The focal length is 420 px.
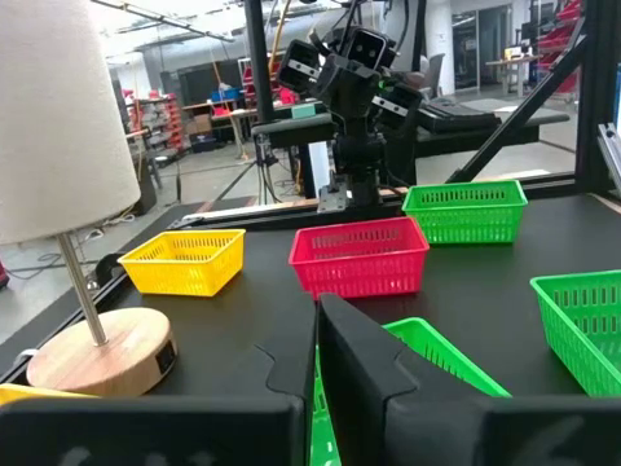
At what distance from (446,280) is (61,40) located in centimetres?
46.6

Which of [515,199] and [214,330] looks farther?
[515,199]

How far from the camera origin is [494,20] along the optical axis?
3.725 m

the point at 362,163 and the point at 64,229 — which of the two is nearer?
the point at 64,229

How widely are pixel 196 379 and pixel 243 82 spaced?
13.877ft

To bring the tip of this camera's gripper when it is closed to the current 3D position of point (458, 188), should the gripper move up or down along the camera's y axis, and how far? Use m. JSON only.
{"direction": "up", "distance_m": 0.089}

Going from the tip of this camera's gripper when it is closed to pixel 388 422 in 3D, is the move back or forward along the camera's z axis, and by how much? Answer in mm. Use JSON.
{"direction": "back", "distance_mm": 53}

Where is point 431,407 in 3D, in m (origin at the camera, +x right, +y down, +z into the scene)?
(0.013, 0.019, 0.046)

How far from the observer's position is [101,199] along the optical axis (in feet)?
1.062

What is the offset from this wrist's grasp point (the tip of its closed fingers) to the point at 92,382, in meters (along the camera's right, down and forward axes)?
(-0.195, 0.113, 0.245)

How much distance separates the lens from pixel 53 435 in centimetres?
3.4

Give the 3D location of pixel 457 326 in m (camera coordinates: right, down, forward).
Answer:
(0.150, 0.097, 0.442)

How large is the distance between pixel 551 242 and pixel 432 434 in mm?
619

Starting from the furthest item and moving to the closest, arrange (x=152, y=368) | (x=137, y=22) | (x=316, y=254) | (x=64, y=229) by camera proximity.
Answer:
(x=137, y=22)
(x=316, y=254)
(x=152, y=368)
(x=64, y=229)

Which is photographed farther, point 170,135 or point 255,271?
point 170,135

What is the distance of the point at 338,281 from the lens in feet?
1.673

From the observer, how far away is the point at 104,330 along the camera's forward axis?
16.08 inches

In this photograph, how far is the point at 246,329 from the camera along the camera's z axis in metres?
0.486

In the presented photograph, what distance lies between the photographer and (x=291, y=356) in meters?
0.069

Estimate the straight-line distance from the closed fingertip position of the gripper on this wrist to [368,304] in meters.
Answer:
0.405

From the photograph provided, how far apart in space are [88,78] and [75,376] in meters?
0.262

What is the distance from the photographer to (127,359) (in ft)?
1.251

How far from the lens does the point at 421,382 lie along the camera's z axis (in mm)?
62

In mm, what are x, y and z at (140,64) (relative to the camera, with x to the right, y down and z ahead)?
(-1716, -1701, 4092)

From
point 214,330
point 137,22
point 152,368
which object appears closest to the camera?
point 152,368

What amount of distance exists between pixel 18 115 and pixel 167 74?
4331 mm

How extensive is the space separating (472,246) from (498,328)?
19.1cm
